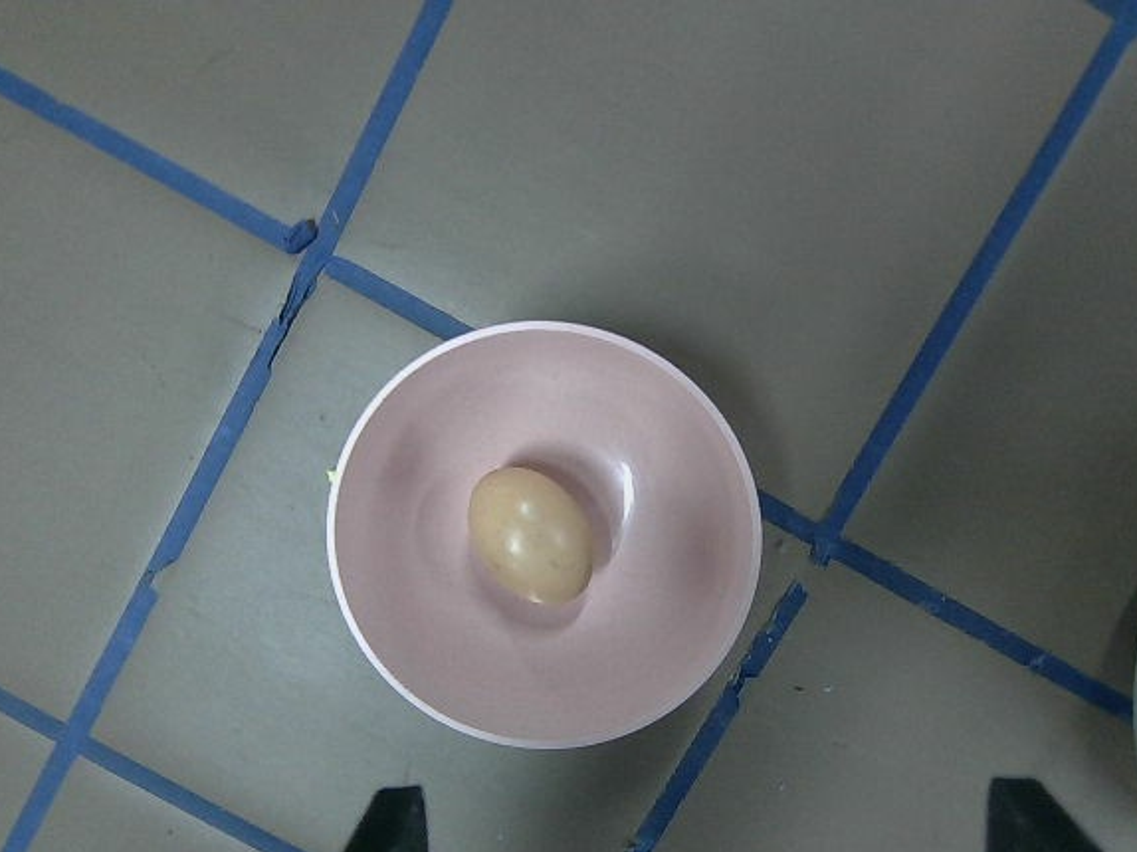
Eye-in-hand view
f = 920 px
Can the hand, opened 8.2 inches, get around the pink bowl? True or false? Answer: true
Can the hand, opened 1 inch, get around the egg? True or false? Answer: false
